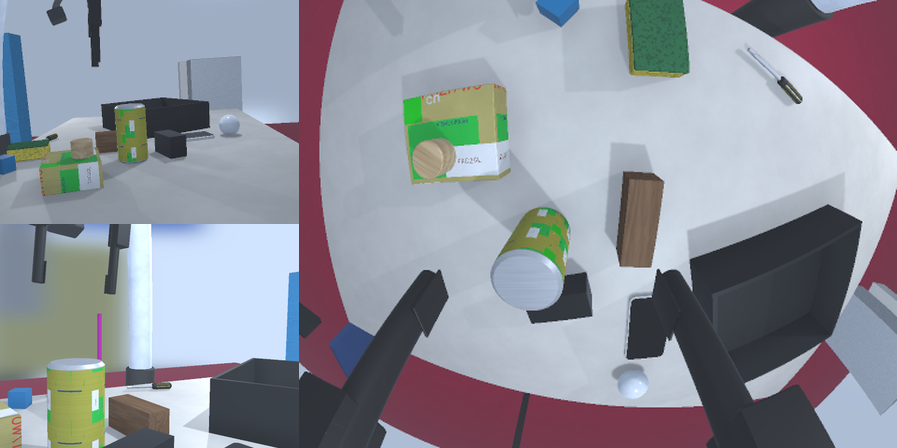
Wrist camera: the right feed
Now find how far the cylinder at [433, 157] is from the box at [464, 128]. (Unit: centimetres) 4.6cm
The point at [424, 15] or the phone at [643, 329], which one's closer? the point at [424, 15]
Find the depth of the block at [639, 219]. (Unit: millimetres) 282mm
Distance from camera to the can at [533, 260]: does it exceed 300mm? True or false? false
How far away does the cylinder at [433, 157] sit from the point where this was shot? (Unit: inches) 8.5in
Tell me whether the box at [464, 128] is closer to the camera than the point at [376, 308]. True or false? true
